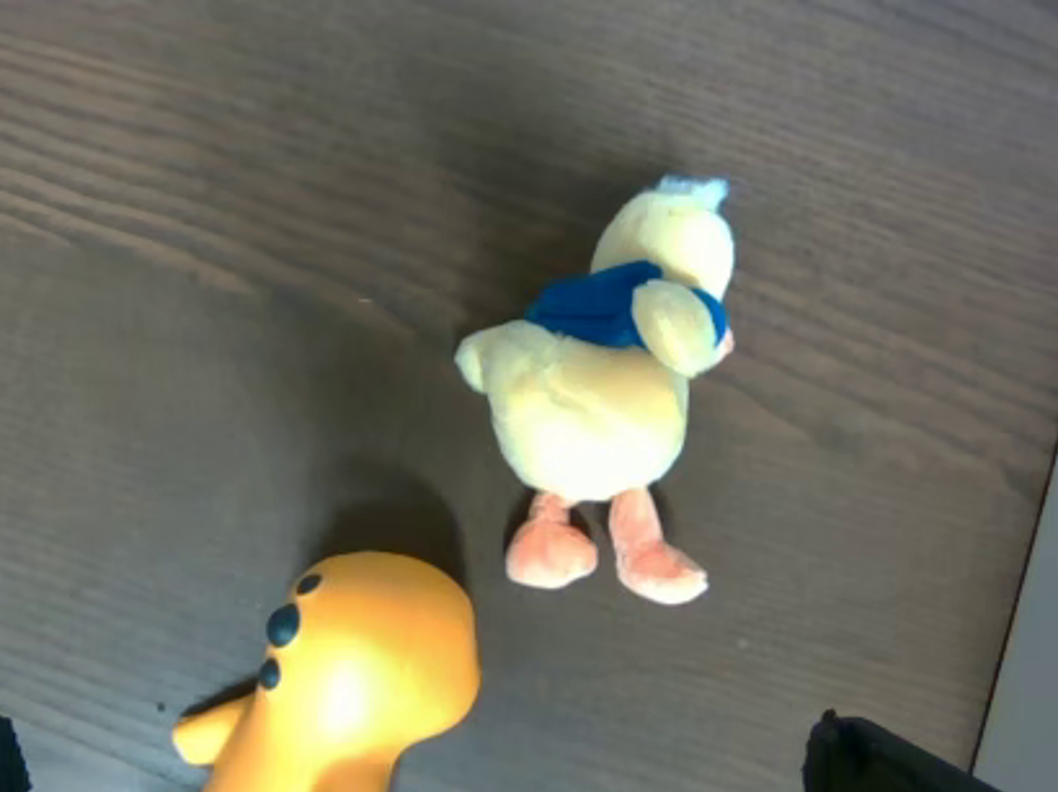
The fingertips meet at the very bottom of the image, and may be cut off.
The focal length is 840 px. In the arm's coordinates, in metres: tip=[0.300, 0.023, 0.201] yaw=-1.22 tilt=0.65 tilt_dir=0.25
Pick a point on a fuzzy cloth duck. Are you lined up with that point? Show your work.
Fuzzy cloth duck: at (581, 370)
Going straight down, the gripper lands at: (361, 678)
Offset right in the picture ≈ 0.066 m
Offset up in the picture ≈ 0.094 m
Picture right, in the arm's axes = (cos(yaw), sin(yaw)) = (cos(-1.22), sin(-1.22)) = (0.344, -0.939)
Picture up, in the arm's axes = (-sin(yaw), cos(yaw)) = (0.939, 0.344)
Move = offset right × picture right + offset up × picture up = 0.066 × (0.344, -0.939) + 0.094 × (0.939, 0.344) = (0.111, -0.030) m
Target = tip + move = (0.300, 0.023) + (0.111, -0.030) = (0.411, -0.007) m
Distance to move = √(0.111² + (-0.030)²) = 0.115 m
Lined up (within 0.02 m)? 0.115 ≥ 0.02, so no
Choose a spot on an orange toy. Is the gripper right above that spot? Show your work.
Orange toy: at (367, 682)
Going straight down, the gripper lands at: (361, 678)
Offset right in the picture ≈ 0.002 m
Offset up in the picture ≈ -0.001 m
Picture right, in the arm's axes = (cos(yaw), sin(yaw)) = (cos(-1.22), sin(-1.22)) = (0.344, -0.939)
Picture up, in the arm's axes = (-sin(yaw), cos(yaw)) = (0.939, 0.344)
Move = offset right × picture right + offset up × picture up = 0.002 × (0.344, -0.939) + (-0.001) × (0.939, 0.344) = (0.000, -0.002) m
Target = tip + move = (0.300, 0.023) + (0.000, -0.002) = (0.300, 0.021) m
Distance to move = √(0.000² + (-0.002)²) = 0.002 m
Lined up (within 0.02 m)? 0.002 < 0.02, so yes
